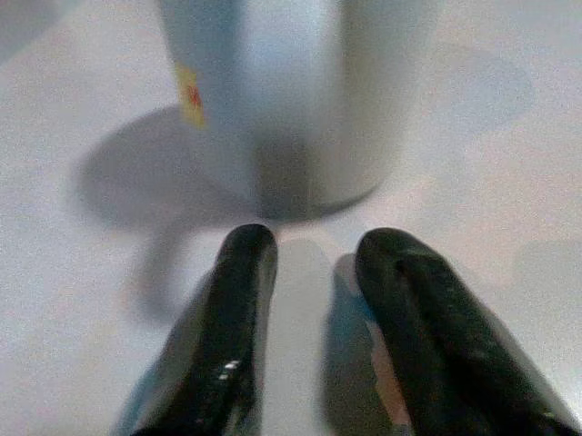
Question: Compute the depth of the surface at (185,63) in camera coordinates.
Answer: Around 9.3 cm

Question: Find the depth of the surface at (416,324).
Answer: Around 6.6 cm

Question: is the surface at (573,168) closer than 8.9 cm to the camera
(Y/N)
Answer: N

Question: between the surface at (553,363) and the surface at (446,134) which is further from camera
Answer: The surface at (446,134)

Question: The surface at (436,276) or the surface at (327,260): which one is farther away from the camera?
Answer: The surface at (327,260)

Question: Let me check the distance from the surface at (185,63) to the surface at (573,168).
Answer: Around 13.5 cm

